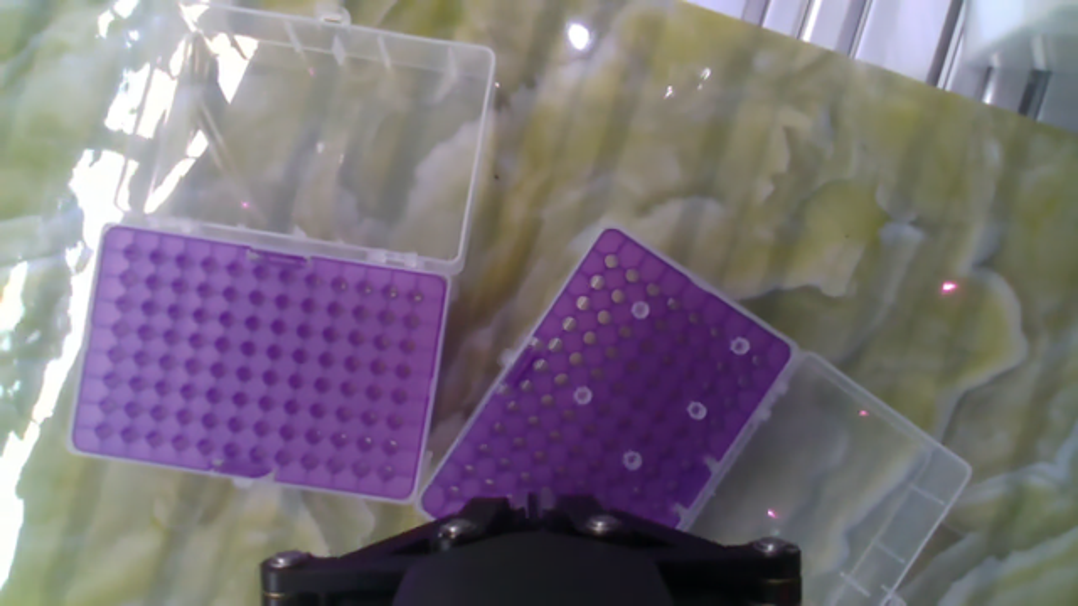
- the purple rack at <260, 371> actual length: 120 mm.
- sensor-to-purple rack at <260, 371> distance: 263 mm.
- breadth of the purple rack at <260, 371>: 78 mm.
